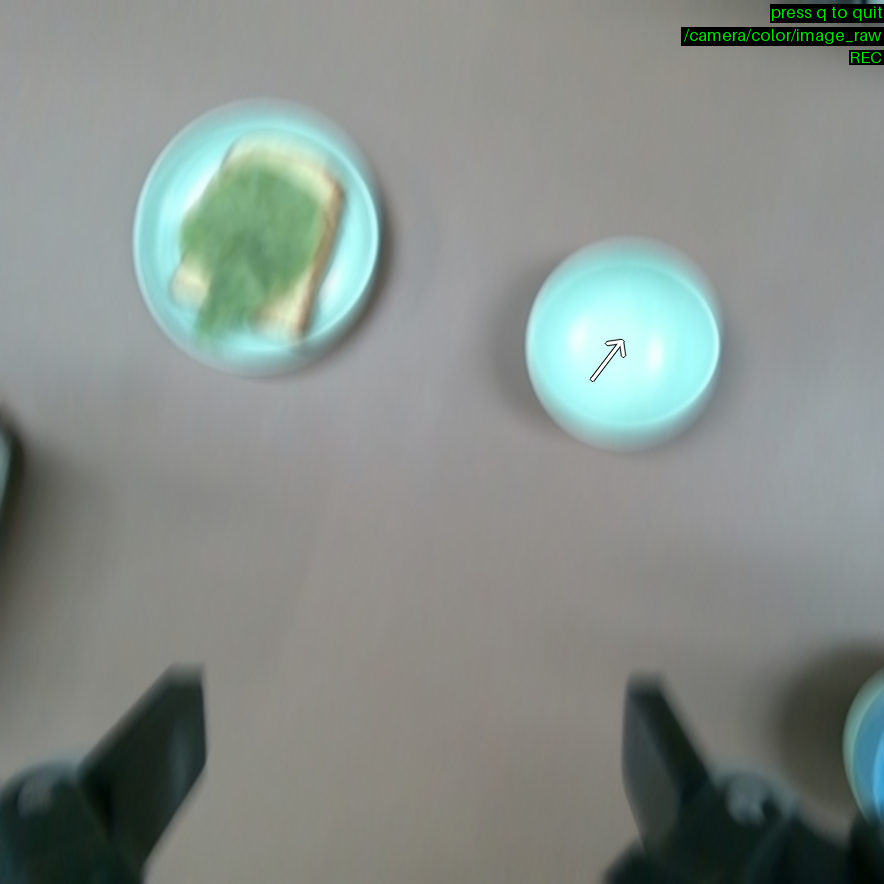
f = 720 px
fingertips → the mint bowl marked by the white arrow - 17.0 inches
